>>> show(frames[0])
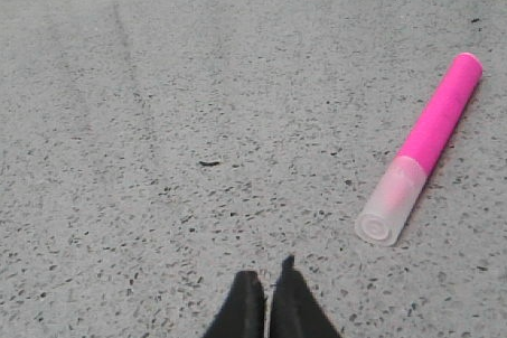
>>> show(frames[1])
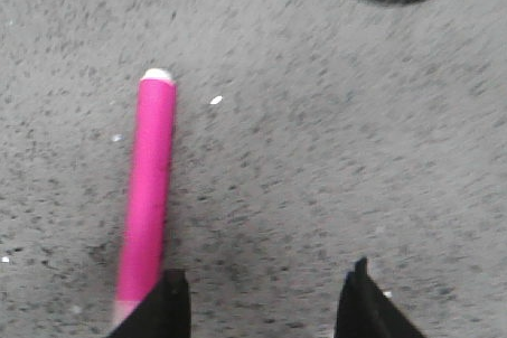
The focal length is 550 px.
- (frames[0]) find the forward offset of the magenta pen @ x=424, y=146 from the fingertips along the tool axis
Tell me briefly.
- 112 millimeters along the approach axis.
